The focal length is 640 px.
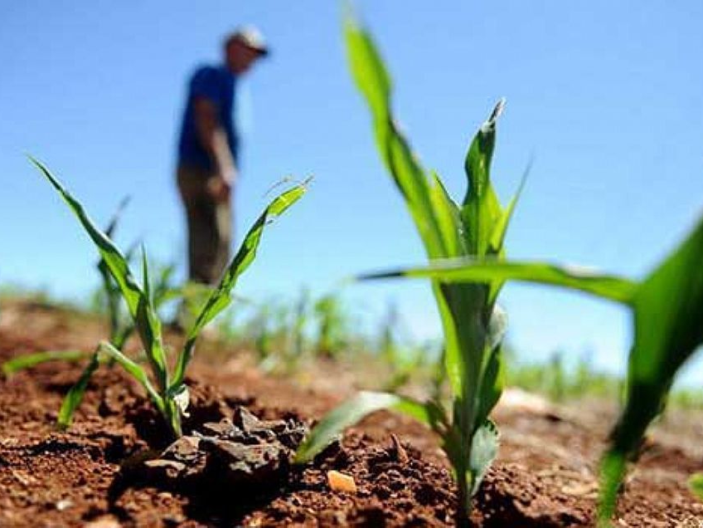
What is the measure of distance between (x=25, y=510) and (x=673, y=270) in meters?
0.85

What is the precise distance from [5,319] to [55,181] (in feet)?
13.2

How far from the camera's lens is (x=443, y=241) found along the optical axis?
31.9 inches

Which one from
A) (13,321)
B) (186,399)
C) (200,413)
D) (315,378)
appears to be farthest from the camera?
(13,321)

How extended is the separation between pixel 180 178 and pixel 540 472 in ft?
12.7

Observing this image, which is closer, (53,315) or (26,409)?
(26,409)

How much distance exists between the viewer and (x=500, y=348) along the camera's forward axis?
0.85 m

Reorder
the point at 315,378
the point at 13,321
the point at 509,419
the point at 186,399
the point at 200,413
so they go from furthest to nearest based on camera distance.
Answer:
1. the point at 13,321
2. the point at 315,378
3. the point at 509,419
4. the point at 200,413
5. the point at 186,399

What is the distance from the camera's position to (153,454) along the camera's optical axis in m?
1.05

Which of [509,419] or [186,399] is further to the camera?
[509,419]

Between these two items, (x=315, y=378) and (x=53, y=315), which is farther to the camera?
(x=53, y=315)

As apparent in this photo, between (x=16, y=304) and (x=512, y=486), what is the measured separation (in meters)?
5.17

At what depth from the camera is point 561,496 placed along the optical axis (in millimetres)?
1177

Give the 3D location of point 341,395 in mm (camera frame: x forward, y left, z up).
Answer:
(2744, 41, -559)

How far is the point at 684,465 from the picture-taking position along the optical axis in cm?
224

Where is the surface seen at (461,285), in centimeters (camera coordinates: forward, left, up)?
(82, -14, -3)

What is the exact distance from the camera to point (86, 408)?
1.61 metres

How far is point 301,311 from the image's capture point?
138 inches

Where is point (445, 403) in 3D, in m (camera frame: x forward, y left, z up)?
(2.89, -0.42, -0.63)

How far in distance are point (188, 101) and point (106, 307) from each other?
64.3 inches

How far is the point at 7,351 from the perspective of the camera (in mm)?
2628

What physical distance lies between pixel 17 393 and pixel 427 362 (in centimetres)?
226

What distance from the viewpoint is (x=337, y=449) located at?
3.80 ft
